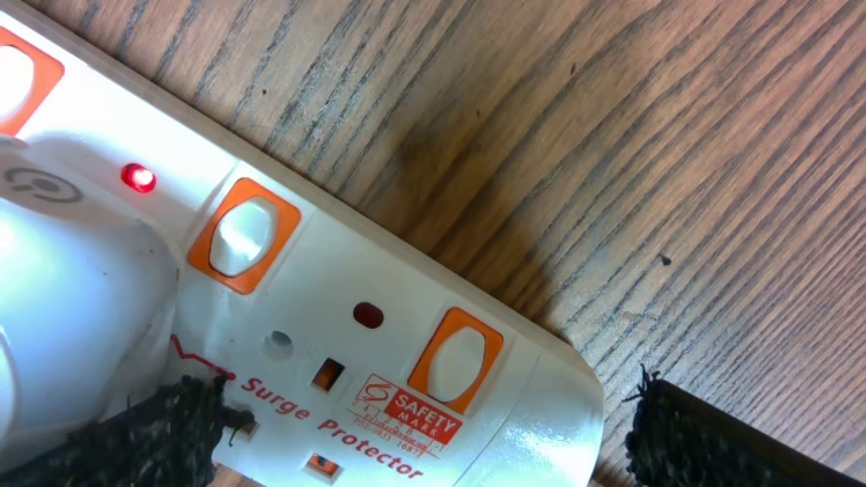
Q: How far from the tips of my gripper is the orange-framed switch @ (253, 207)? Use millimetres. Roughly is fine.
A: 57 millimeters
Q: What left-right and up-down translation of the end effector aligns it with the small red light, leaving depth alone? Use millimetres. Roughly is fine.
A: left by 60 millimeters; up by 46 millimeters
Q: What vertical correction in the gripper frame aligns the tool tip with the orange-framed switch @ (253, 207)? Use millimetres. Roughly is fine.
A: up by 38 millimeters
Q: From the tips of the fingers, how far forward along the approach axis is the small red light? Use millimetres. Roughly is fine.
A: 15 millimeters
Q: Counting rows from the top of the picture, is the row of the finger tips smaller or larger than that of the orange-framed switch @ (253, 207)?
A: larger
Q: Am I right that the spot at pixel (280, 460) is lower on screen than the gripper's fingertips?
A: yes
